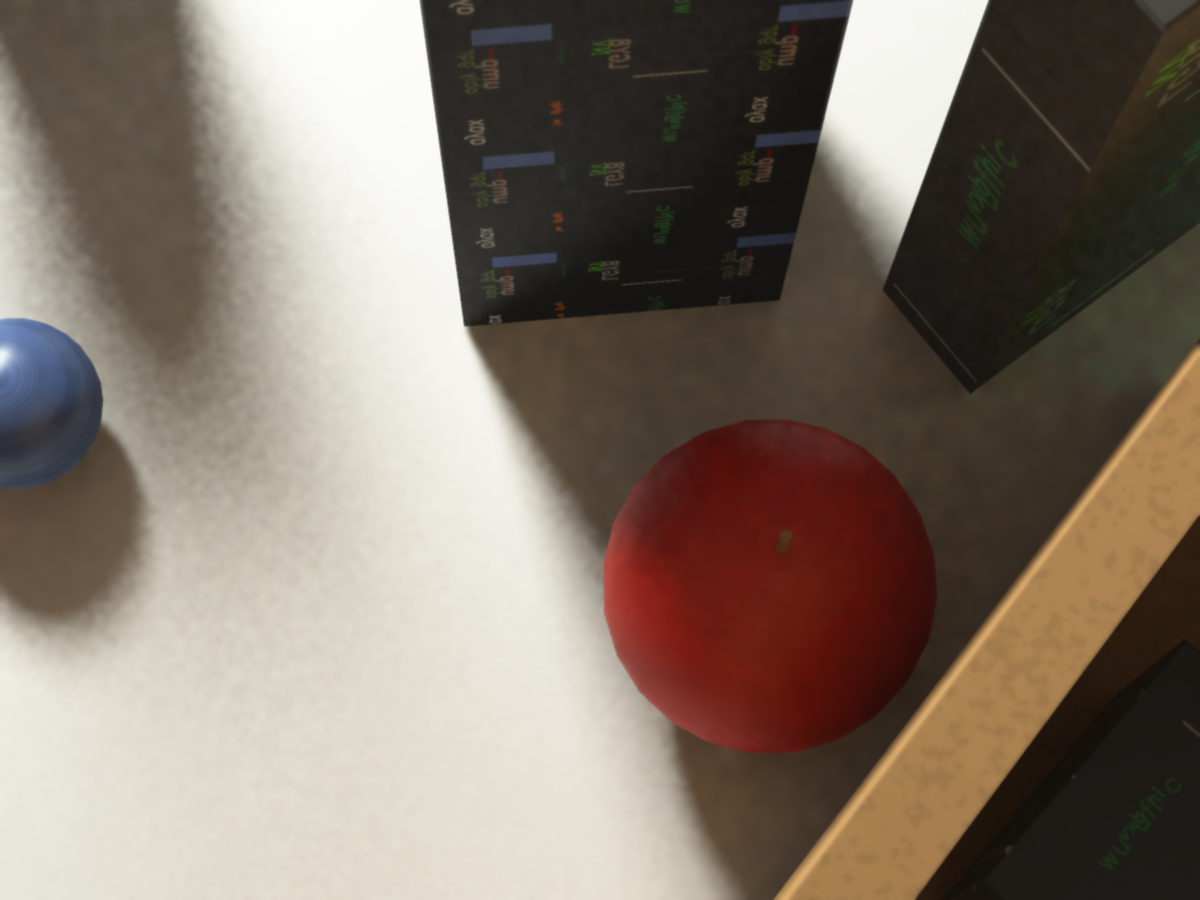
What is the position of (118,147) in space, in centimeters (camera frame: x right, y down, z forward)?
(-12.0, -7.6, 57.7)

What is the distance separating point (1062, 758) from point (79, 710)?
0.227m

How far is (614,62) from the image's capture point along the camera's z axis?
432 mm

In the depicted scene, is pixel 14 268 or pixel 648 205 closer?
pixel 648 205

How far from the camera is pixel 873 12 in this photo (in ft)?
1.936

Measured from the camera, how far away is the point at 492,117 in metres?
0.450

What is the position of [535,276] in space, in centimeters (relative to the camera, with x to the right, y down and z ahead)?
(-1.5, -4.0, 53.5)

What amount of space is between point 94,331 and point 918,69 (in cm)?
21.6

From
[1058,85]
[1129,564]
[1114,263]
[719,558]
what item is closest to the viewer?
[1129,564]

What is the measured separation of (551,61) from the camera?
429 millimetres

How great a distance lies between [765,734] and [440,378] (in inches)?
5.03

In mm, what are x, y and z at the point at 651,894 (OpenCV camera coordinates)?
(12, 101, 526)

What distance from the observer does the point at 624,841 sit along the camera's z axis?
0.529 m

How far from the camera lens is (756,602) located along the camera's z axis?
47.8 centimetres

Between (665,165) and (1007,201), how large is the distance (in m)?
0.071

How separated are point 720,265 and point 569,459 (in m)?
0.060

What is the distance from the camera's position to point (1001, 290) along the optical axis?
50.3 cm

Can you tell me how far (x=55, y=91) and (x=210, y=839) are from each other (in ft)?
0.633

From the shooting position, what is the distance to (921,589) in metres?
0.493

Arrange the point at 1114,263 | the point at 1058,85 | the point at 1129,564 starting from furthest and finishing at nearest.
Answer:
1. the point at 1114,263
2. the point at 1058,85
3. the point at 1129,564

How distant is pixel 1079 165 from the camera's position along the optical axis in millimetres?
432

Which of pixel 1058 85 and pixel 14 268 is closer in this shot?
pixel 1058 85

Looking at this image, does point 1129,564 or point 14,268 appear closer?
point 1129,564
